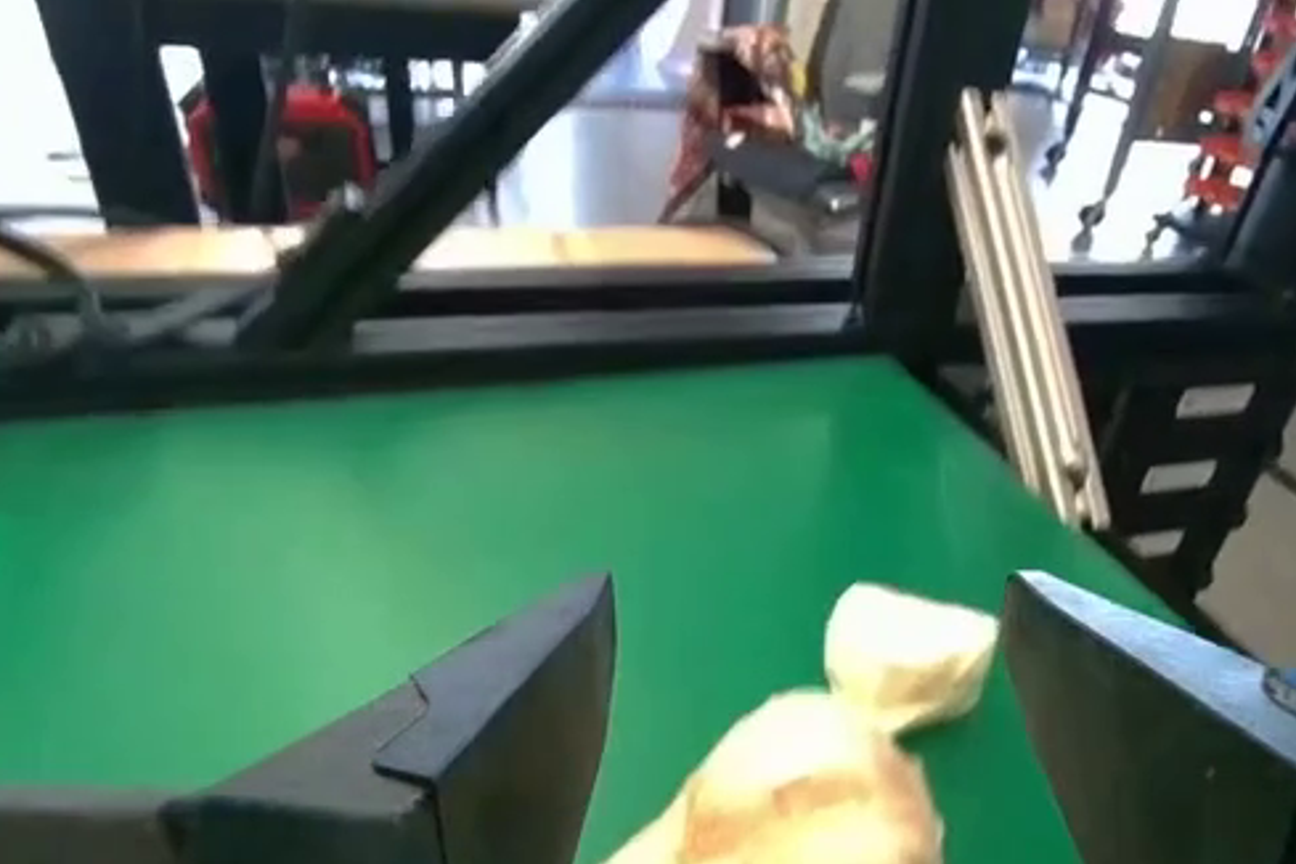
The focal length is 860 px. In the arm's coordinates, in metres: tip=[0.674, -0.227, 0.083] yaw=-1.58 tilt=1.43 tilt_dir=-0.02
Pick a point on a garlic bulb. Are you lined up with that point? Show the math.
Garlic bulb: pixel (783, 783)
Where the gripper would land if lowered straight down: (791, 774)
Offset right in the picture ≈ -0.001 m
Offset up in the picture ≈ 0.000 m
Picture right, in the arm's axes = (cos(yaw), sin(yaw)) = (cos(-1.58), sin(-1.58)) = (-0.009, -1.000)
Picture up, in the arm's axes = (-sin(yaw), cos(yaw)) = (1.000, -0.009)
Move = offset right · picture right + offset up · picture up = -0.001 · (-0.009, -1.000) + 0.000 · (1.000, -0.009) = (0.000, 0.001) m
New position = tip + move = (0.674, -0.227) + (0.000, 0.001) = (0.674, -0.226) m
Distance to move = √(0.000² + 0.001²) = 0.001 m
Lined up (within 0.02 m)? 0.001 < 0.02, so yes
